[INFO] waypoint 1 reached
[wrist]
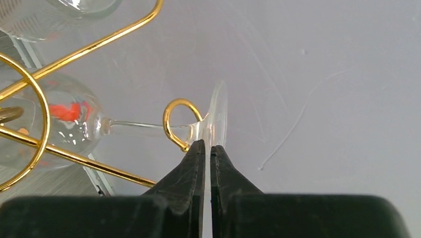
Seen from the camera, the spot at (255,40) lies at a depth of 10.9 in.
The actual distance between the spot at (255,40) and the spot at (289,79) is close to 2.1 in.
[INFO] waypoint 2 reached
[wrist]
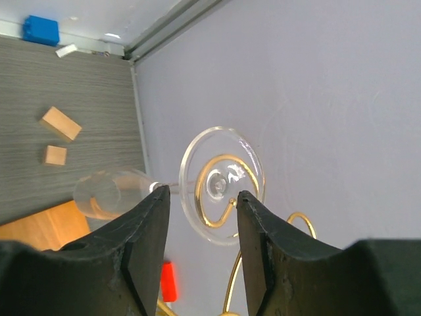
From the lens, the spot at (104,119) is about 19.2 in away.
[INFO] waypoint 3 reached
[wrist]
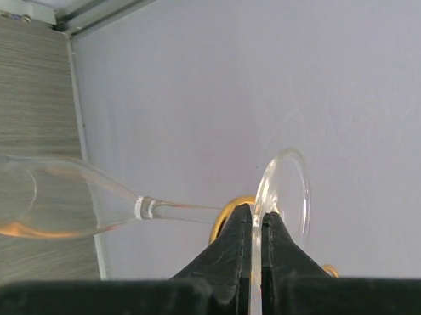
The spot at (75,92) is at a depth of 19.8 in.
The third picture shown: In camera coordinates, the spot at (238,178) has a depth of 15.7 in.
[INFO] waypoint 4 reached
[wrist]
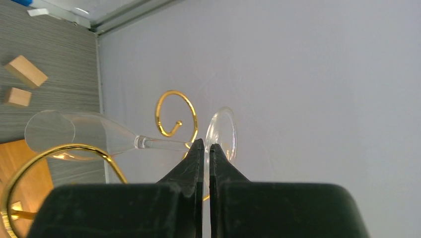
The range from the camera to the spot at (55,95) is 16.4 in.
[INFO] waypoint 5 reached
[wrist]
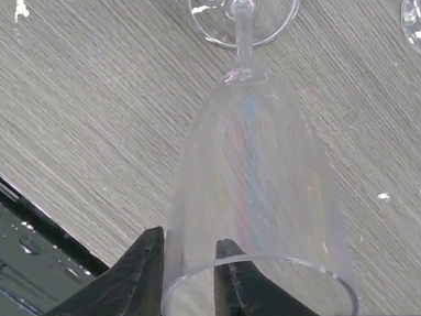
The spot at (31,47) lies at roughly 11.8 in from the camera.
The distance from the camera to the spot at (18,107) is 12.3 in.
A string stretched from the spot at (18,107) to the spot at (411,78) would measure 10.3 in.
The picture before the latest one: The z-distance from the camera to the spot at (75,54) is 18.2 in.
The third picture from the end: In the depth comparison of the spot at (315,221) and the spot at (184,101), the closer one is the spot at (315,221).
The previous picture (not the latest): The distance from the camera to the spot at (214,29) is 15.9 in.
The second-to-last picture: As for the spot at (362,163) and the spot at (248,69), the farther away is the spot at (248,69).
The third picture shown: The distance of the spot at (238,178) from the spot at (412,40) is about 8.4 in.
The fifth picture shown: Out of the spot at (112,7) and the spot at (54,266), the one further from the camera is the spot at (54,266).
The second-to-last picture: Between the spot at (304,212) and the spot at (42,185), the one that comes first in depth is the spot at (304,212).
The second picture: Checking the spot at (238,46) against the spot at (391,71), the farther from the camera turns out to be the spot at (238,46).
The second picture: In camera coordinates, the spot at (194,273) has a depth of 20.0 in.
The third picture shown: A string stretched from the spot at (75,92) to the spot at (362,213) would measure 15.1 in.
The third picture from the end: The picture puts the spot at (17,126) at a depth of 17.2 in.
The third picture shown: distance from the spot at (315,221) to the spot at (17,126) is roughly 13.3 in
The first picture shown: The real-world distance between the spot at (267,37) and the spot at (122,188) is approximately 16.8 in.
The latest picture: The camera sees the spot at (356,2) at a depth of 11.9 in.
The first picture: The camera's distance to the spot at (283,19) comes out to 10.0 in.
